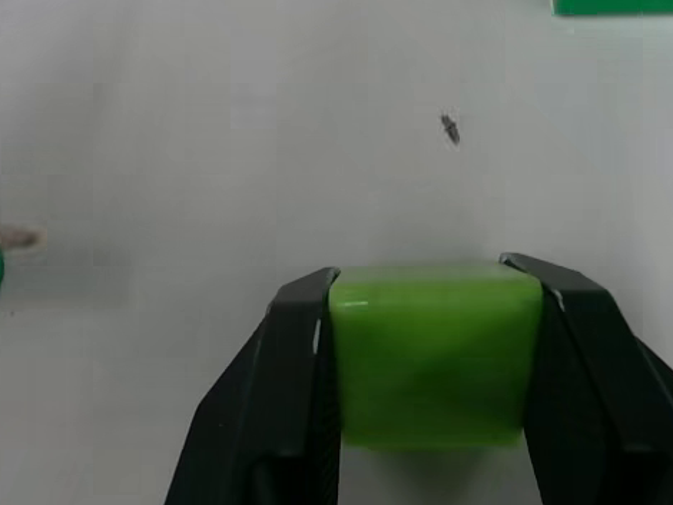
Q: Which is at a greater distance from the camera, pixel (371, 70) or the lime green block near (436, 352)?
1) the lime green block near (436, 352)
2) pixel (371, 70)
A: 2
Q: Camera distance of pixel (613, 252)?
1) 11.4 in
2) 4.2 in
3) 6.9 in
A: 2
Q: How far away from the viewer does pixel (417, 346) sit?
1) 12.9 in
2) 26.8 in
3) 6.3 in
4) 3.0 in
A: 4
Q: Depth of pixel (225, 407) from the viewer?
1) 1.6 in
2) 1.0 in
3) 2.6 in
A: 3
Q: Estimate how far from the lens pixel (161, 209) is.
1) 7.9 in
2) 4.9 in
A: 2
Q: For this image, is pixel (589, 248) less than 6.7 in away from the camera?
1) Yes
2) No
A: 1
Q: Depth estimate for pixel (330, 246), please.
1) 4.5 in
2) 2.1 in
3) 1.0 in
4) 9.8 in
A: 1
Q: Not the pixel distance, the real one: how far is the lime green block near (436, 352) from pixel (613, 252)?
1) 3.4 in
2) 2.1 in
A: 2
